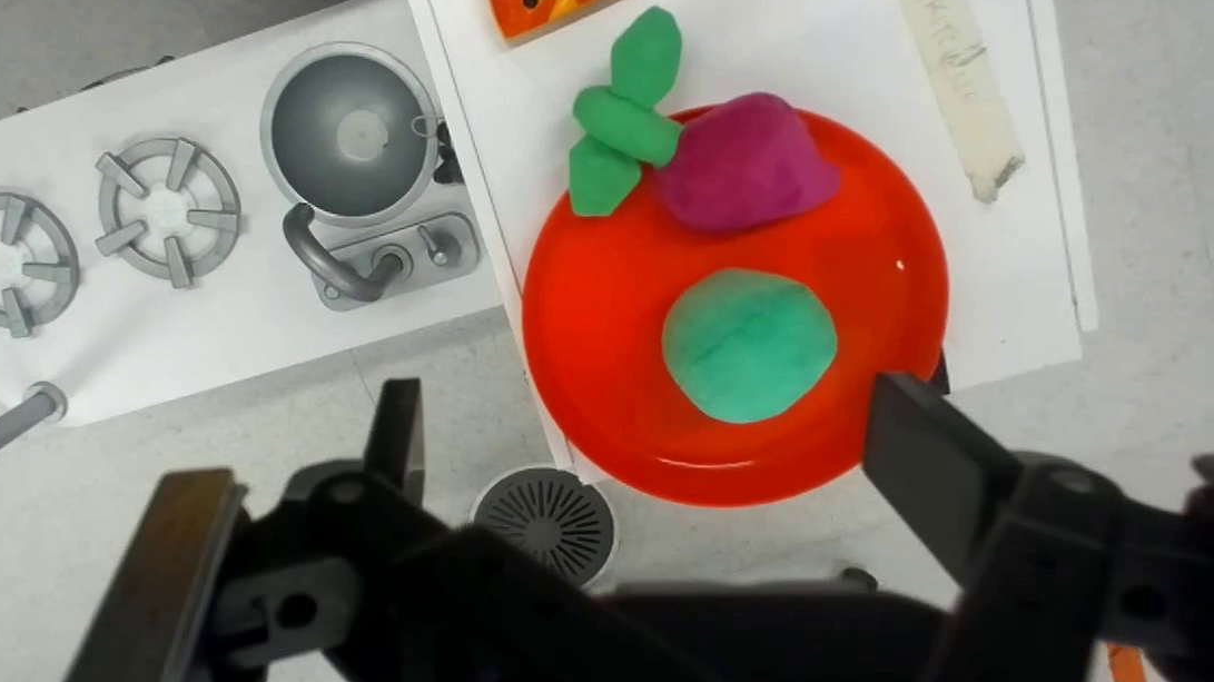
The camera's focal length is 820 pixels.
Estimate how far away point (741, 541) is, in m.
1.26
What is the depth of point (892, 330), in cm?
36.4
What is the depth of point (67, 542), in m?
1.40
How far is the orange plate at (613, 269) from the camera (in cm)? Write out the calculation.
True size ≈ 18.3 cm
Edges: (541, 394), (943, 253)
Size in pixels = √((943 - 541)² + (394 - 253)²) = 426 px
Depth = focal length · true size / size in pixels = 820 · 18.3 / 426 = 35.2 cm
